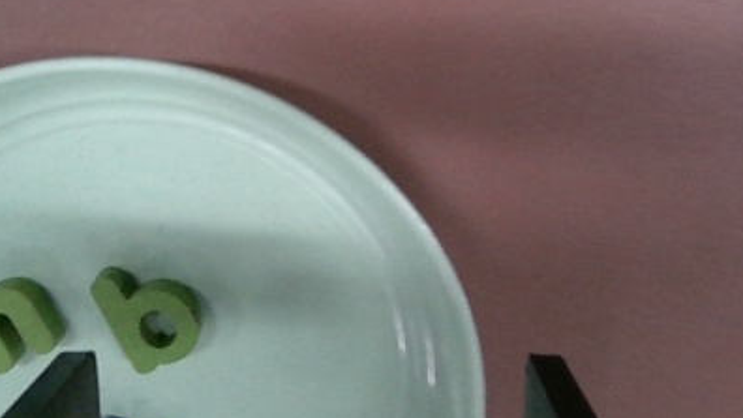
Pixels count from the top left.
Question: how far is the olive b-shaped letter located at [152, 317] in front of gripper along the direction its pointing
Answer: 5.1 cm

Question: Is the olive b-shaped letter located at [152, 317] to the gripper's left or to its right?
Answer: Left

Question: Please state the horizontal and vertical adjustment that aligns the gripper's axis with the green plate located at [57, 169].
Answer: Left: 7.6 cm; up: 4.4 cm

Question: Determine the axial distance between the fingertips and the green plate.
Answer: 4.8 cm

